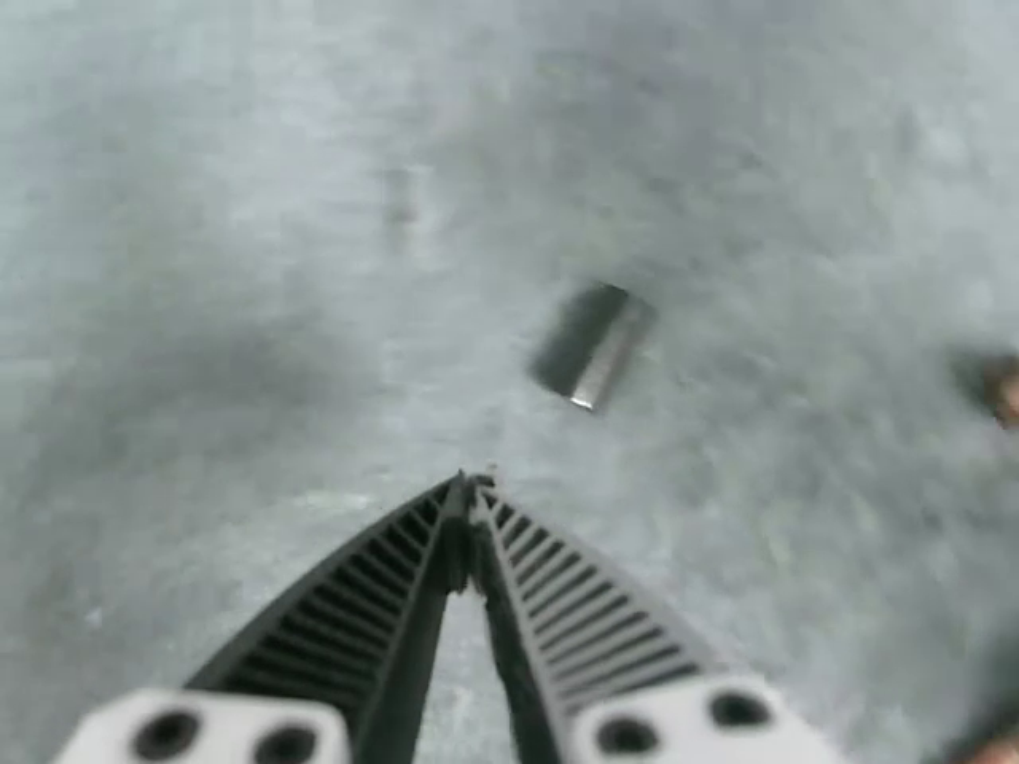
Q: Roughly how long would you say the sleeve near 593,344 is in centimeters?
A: 3.5 cm
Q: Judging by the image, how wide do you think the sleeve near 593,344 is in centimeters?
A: 2.4 cm
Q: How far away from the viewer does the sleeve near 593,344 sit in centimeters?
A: 20.6 cm
